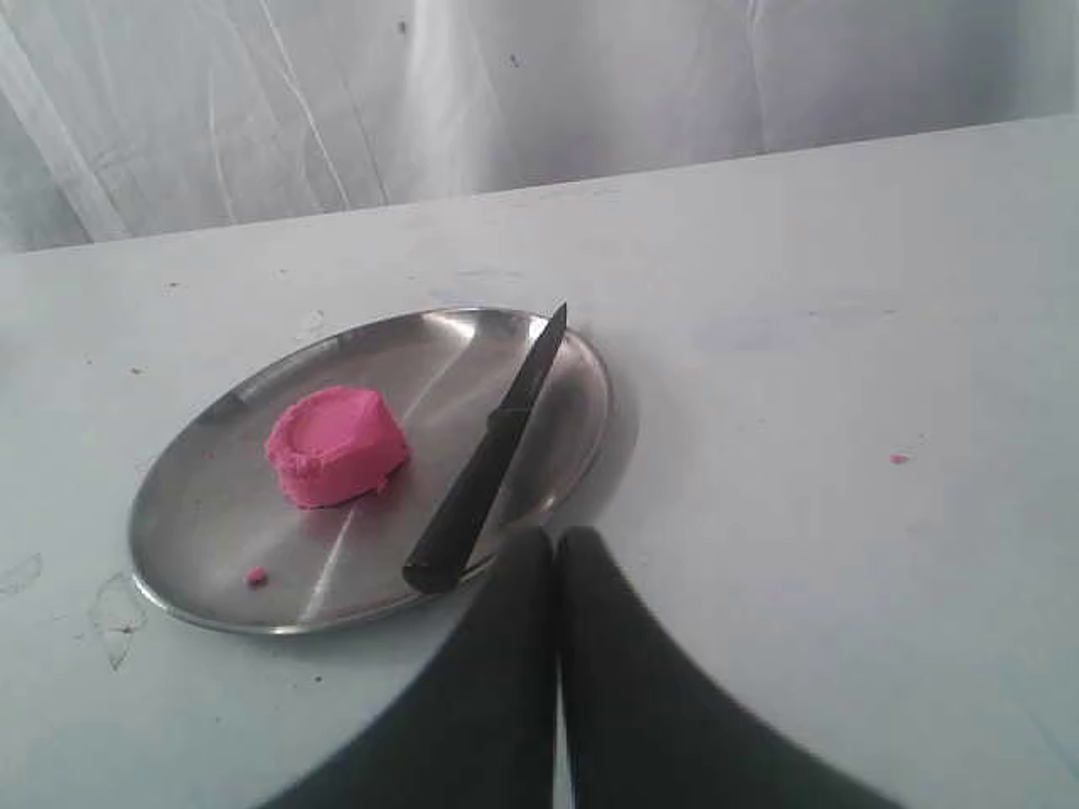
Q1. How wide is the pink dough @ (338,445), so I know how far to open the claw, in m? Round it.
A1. about 0.07 m

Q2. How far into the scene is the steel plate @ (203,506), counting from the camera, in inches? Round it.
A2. about 18 in

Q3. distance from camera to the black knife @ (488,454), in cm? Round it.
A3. about 39 cm

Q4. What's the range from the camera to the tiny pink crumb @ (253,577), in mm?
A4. about 396 mm

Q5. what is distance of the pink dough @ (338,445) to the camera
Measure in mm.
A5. about 425 mm

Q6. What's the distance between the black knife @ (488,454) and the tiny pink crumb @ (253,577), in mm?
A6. about 125 mm

